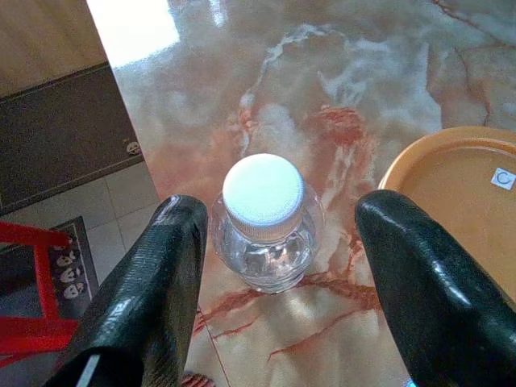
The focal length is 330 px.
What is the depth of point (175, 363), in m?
0.07
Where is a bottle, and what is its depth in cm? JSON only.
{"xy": [268, 218], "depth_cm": 9.9}
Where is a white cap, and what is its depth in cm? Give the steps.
Position in the image: (264, 187)
Endpoints: (263, 154), (263, 240)
Span in pixels = 240 - 154 = 86 px
Real span ≈ 3.0 cm
Depth = focal length * real span / span in pixels = 330 * 3.0 / 86 = 11.5 cm
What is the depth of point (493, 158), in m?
0.20
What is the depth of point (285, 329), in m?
0.22
